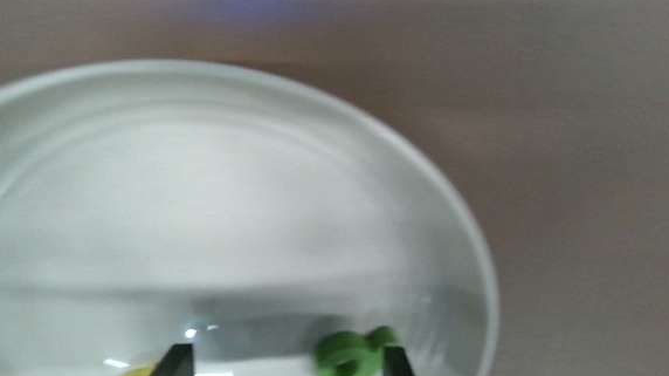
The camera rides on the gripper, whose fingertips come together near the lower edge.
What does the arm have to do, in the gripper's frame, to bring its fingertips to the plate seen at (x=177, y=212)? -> Left 36 mm; up 58 mm; back 10 mm
